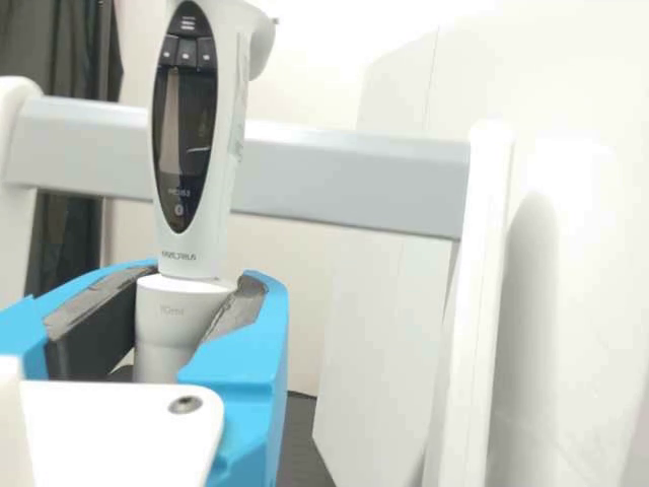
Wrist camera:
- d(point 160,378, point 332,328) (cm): 43.4
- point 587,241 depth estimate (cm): 21.5
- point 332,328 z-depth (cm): 54.3
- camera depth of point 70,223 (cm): 95.3
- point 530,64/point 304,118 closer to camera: point 530,64
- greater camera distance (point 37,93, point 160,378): point 37,93
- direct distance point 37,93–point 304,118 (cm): 70.3
